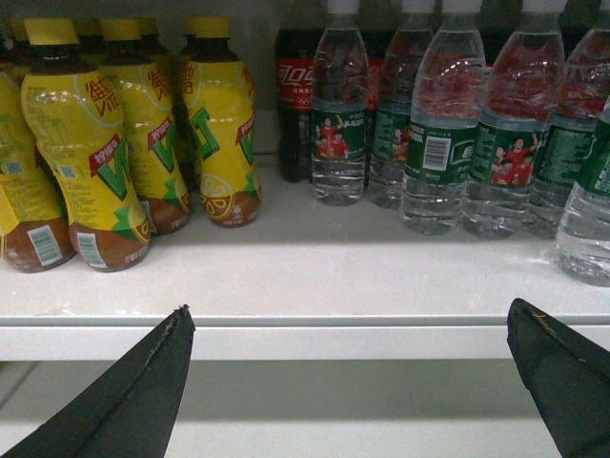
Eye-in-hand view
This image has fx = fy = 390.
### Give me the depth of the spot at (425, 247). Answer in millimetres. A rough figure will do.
395 millimetres

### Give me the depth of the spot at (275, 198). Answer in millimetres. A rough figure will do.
491 millimetres

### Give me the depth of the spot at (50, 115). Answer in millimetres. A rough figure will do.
274 millimetres

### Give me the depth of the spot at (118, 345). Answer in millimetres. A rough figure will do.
305 millimetres

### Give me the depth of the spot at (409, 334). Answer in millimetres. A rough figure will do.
306 millimetres

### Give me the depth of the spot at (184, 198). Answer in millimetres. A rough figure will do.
411 millimetres

